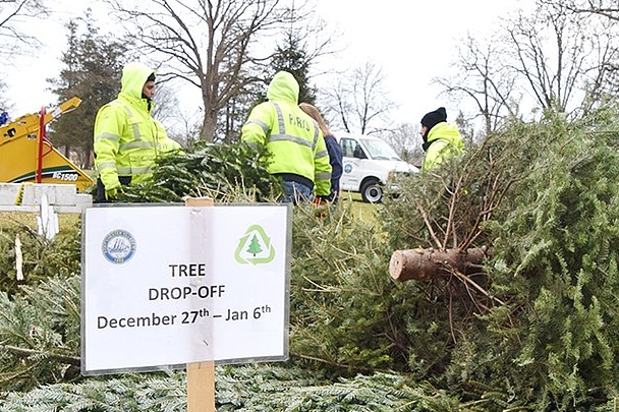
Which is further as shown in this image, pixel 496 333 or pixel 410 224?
pixel 410 224

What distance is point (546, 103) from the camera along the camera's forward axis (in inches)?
157

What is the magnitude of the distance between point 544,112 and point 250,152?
3369mm

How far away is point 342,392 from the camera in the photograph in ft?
11.3

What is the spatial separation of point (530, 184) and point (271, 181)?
11.5 ft

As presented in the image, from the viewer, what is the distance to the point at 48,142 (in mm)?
14756

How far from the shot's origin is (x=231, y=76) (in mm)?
37235

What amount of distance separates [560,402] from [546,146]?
1.21m

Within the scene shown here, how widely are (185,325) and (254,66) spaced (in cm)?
3576

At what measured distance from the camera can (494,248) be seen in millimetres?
3483

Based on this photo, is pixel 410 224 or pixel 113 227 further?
pixel 410 224

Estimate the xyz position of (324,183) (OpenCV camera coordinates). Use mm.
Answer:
(162, -232, 8144)

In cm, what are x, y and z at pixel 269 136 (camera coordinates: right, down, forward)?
(-34, -61, 694)

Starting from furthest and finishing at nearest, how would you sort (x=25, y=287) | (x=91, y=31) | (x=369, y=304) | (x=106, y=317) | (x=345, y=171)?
(x=91, y=31) → (x=345, y=171) → (x=25, y=287) → (x=369, y=304) → (x=106, y=317)

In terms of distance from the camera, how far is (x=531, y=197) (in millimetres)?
3465

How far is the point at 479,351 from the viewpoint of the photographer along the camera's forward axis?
11.6ft

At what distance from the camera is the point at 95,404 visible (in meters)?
3.53

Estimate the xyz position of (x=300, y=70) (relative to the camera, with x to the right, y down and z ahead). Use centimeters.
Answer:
(-34, -616, 3586)

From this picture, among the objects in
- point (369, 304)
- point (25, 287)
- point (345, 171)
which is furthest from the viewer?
point (345, 171)

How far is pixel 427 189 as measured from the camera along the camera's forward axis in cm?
421

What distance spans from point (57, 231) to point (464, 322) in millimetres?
4358

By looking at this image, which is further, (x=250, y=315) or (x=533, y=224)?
(x=533, y=224)

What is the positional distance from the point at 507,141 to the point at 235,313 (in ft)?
6.76
